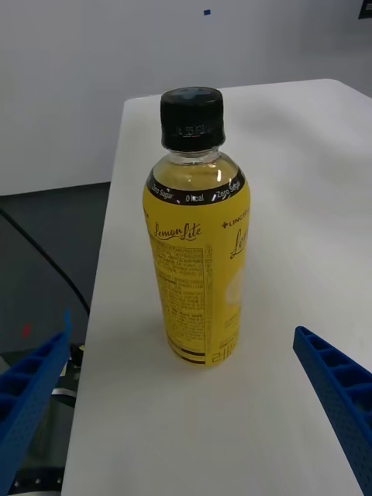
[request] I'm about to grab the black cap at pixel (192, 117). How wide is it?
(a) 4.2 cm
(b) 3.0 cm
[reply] (b) 3.0 cm
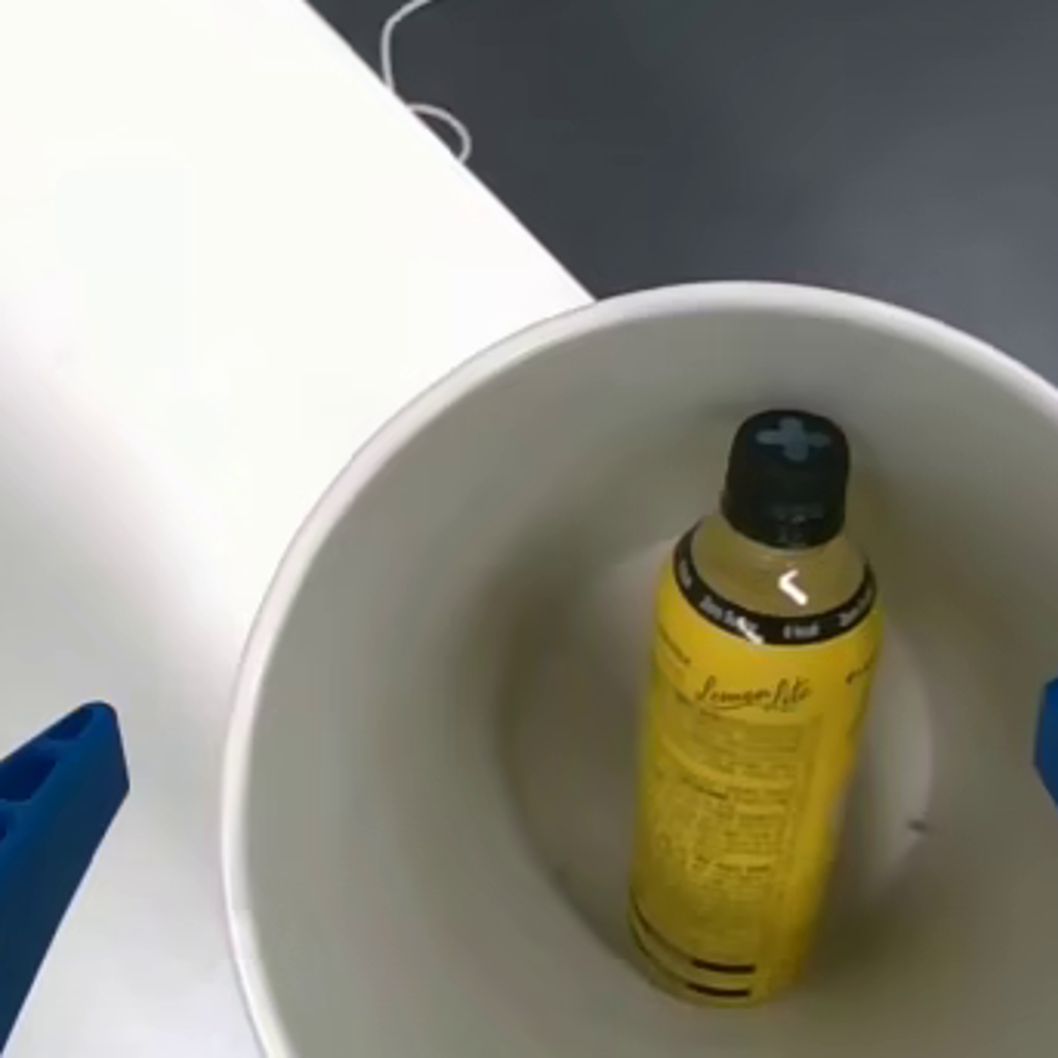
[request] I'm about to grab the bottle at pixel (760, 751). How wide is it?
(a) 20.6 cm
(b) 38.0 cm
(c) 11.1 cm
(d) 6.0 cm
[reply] (d) 6.0 cm
